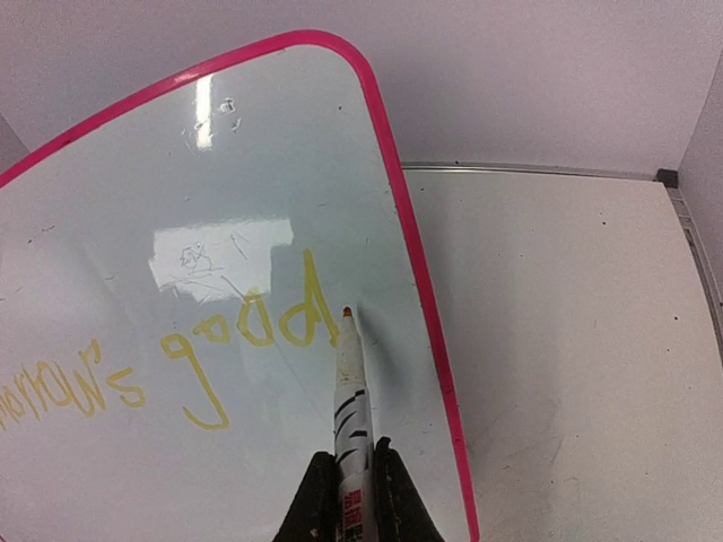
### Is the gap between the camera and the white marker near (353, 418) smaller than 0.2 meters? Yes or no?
Yes

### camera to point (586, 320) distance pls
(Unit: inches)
Its depth is about 11.9 inches.

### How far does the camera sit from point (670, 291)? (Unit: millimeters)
Maybe 292 millimeters.

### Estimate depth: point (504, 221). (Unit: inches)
The depth is 15.1 inches.

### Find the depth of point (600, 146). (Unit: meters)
Around 0.392 meters.

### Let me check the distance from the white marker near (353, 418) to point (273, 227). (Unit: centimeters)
Straight line: 6.9 centimeters.

